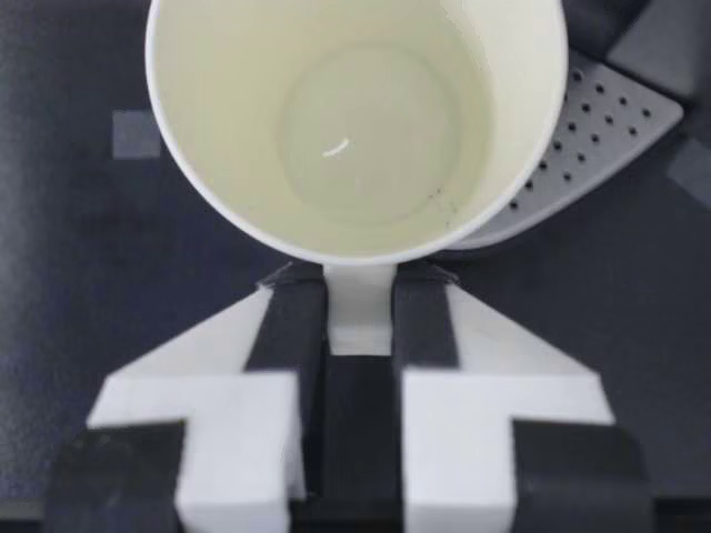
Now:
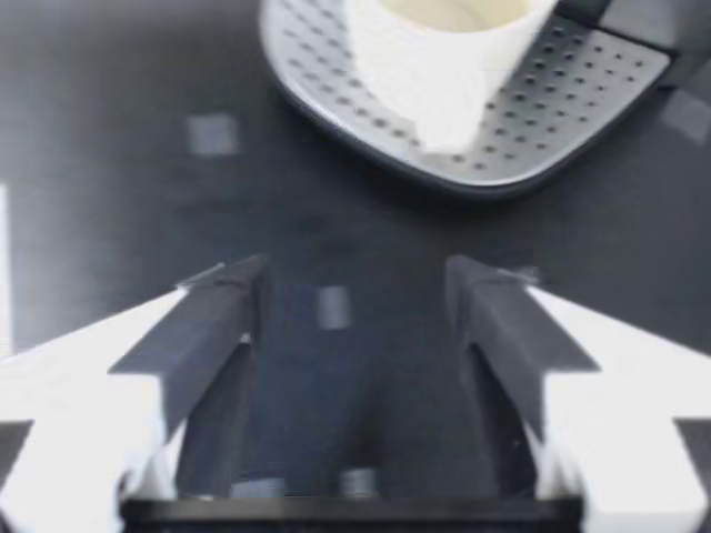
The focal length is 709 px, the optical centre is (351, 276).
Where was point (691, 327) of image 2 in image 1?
[661, 424]
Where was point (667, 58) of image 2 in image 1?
[680, 110]
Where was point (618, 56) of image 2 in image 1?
[622, 101]
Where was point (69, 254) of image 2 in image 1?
out of view
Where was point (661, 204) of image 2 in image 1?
[649, 276]
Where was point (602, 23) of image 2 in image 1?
[611, 59]
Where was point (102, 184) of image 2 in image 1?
[0, 182]
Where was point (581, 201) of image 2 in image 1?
[557, 262]
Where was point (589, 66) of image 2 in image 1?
[586, 109]
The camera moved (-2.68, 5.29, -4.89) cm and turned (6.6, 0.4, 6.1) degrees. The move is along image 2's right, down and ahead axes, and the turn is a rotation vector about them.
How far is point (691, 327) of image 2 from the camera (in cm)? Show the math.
In image 1: (661, 424)
Lens distortion: small
Corrected for the turn = (661, 424) rotated by (-6.6, -0.4, -6.1) degrees = (683, 476)
Disparity in y = 476 - 327 = 149 px
Pixels from centre = 476 - 276 = 200 px
Depth = (focal length × move down - pixels from centre × move ahead) / disparity = (709 × 5.29 - 200 × (-4.89)) / 149 = (3750.61 - (-978)) / 149 = 4728.61 / 149 = 31.7 cm
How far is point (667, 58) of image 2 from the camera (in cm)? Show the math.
In image 1: (680, 110)
Lens distortion: small
Corrected for the turn = (680, 110) rotated by (-6.6, -0.4, -6.1) degrees = (652, 162)
Disparity in y = 162 - 58 = 104 px
Pixels from centre = 162 - 276 = -114 px
Depth = (focal length × move down - pixels from centre × move ahead) / disparity = (709 × 5.29 - (-114) × (-4.89)) / 104 = (3750.61 - 557.46) / 104 = 3193.15 / 104 = 30.7 cm
